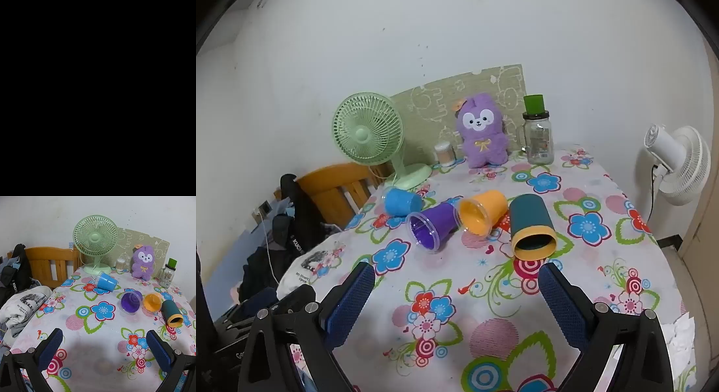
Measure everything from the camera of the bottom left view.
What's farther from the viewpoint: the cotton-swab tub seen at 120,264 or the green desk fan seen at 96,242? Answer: cotton-swab tub
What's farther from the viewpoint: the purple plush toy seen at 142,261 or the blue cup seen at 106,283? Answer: purple plush toy
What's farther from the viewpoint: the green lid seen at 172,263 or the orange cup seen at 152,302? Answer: green lid
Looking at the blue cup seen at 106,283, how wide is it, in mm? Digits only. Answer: 82
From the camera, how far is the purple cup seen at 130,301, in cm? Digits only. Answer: 37.8
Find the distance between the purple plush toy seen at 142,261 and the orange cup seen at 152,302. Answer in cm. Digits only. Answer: 28.6
